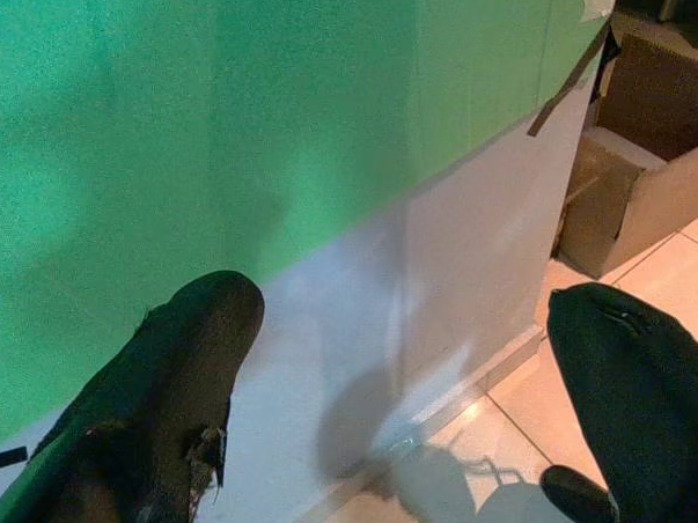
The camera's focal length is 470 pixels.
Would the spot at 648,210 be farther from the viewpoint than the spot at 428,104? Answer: yep
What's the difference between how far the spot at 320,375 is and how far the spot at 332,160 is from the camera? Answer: 18.1 centimeters
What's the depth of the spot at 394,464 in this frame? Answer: 76.2 centimeters
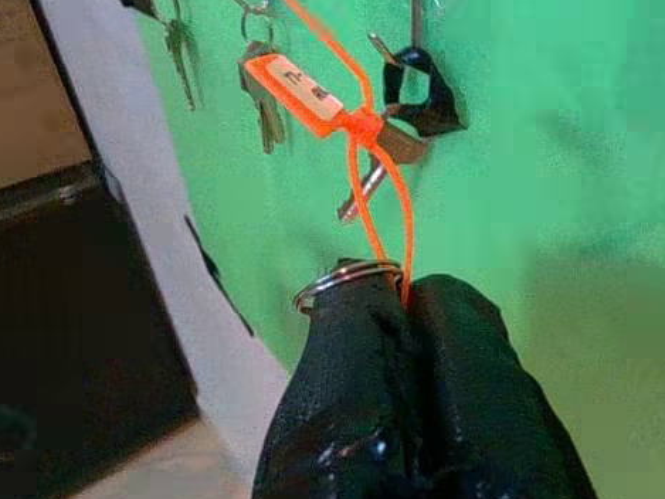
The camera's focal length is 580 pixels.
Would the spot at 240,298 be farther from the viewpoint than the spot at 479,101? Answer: yep
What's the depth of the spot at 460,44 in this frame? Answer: 15.0 centimeters
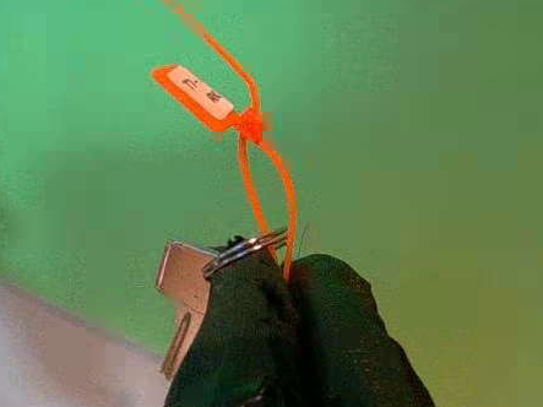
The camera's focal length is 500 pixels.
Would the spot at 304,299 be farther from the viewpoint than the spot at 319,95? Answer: nope
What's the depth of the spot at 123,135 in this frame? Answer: 22.7 centimeters
